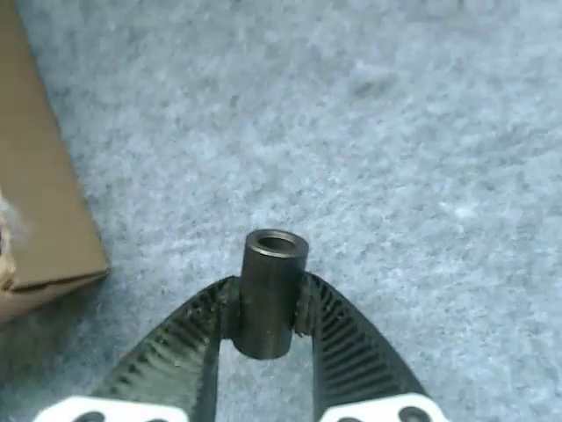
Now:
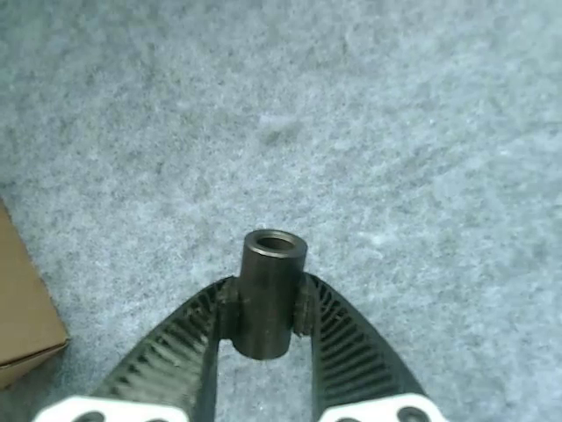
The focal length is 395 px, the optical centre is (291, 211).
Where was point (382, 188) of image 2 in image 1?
[470, 161]
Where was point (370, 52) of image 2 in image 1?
[488, 13]
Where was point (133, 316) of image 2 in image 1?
[182, 254]
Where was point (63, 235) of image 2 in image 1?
[117, 157]
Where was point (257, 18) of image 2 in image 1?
out of view
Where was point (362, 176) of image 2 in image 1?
[451, 144]
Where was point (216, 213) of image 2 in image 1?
[288, 159]
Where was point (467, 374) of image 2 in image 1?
[522, 359]
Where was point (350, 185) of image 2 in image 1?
[437, 152]
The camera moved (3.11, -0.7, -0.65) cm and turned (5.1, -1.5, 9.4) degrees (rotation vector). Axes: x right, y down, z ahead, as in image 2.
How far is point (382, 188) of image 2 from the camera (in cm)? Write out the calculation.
Match in image 1: (470, 161)
Lens distortion: small
Without the rotation = (470, 161) rotated by (-5.1, 1.5, -9.4) degrees = (473, 167)
Disparity in x = 473 - 382 = 91 px
Pixels from centre = 473 - 291 = 182 px
Depth = (focal length · move right - pixels from centre · move ahead) / disparity = (395 · 3.11 - 182 · (-0.65)) / 91 = (1228.45 - (-118.3)) / 91 = 1346.75 / 91 = 14.8 cm
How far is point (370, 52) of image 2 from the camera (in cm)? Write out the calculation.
Match in image 1: (488, 13)
Lens distortion: small
Without the rotation = (488, 13) rotated by (-5.1, 1.5, -9.4) degrees = (461, 24)
Disparity in x = 461 - 370 = 91 px
Pixels from centre = 461 - 291 = 170 px
Depth = (focal length · move right - pixels from centre · move ahead) / disparity = (395 · 3.11 - 170 · (-0.65)) / 91 = (1228.45 - (-110.5)) / 91 = 1338.95 / 91 = 14.7 cm
